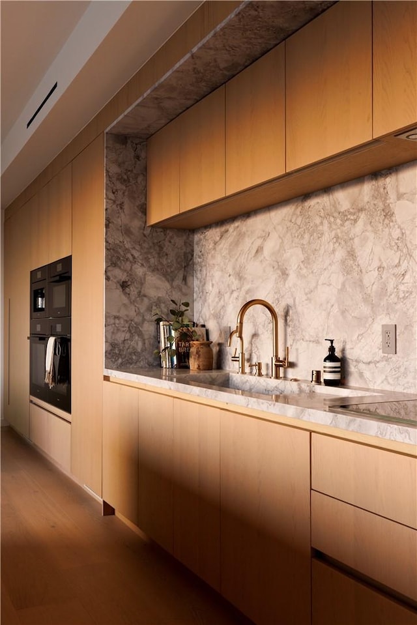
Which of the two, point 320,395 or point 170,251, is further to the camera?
point 170,251

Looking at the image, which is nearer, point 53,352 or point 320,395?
point 320,395

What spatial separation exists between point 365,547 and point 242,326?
168cm

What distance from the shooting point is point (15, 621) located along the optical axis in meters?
2.23

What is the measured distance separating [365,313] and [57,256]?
2928 millimetres

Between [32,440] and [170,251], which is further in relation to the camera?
[32,440]

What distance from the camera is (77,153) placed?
13.5 ft

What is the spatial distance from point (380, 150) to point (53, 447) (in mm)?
3618

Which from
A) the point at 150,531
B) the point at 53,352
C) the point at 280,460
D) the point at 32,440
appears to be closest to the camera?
the point at 280,460

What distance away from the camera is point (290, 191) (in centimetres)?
264

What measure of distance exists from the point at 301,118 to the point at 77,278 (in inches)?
91.7

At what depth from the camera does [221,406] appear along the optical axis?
222 cm

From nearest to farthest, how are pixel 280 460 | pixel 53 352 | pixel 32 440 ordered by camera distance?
pixel 280 460, pixel 53 352, pixel 32 440

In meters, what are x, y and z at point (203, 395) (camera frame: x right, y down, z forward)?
(-0.02, 0.33, 2.35)

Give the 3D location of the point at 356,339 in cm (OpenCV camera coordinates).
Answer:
(60, 11, 240)

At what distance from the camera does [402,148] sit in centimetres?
195

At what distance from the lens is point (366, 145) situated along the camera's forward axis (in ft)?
6.24

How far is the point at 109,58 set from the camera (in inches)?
114

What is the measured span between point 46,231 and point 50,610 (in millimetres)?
3274

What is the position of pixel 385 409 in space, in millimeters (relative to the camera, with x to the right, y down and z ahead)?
(492, 270, 1647)

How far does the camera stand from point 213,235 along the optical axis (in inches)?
141

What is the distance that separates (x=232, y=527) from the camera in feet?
7.04

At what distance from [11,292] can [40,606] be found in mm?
4519
